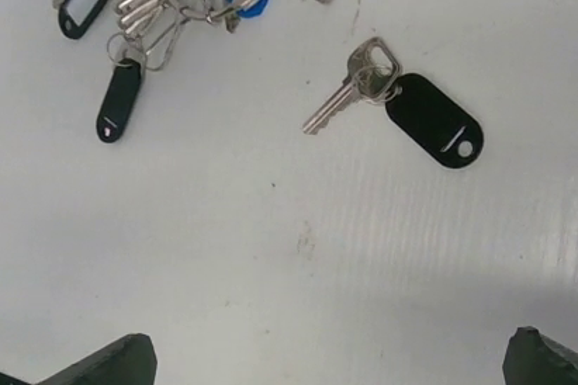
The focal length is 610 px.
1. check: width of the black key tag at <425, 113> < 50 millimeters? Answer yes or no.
Yes
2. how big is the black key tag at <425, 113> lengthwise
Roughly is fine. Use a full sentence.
From one end to the other, the black key tag at <425, 113> is roughly 44 millimeters.
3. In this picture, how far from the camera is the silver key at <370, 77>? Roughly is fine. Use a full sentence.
The z-distance from the camera to the silver key at <370, 77> is 259 millimeters.
